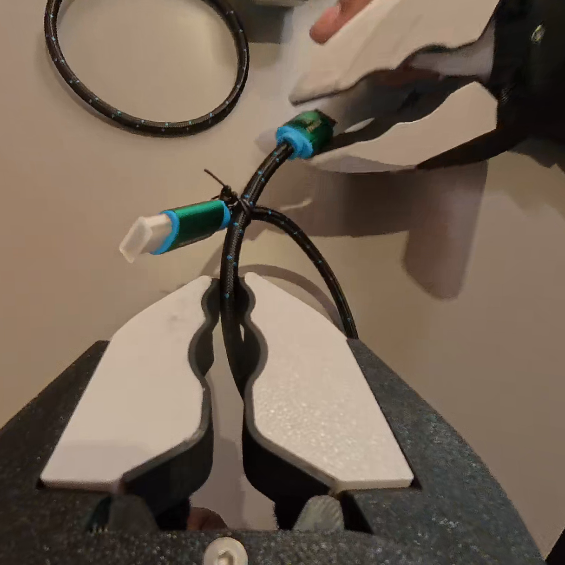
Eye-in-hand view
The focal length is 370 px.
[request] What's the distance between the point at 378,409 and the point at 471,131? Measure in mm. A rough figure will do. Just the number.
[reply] 170
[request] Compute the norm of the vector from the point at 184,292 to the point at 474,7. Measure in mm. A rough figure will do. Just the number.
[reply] 166
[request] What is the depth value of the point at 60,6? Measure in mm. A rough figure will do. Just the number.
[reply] 225
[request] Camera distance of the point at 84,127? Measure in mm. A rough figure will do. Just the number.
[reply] 212
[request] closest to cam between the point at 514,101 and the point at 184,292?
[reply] point at 184,292
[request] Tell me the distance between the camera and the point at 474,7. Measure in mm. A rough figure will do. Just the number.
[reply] 173
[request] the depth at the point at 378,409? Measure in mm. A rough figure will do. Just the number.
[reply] 79
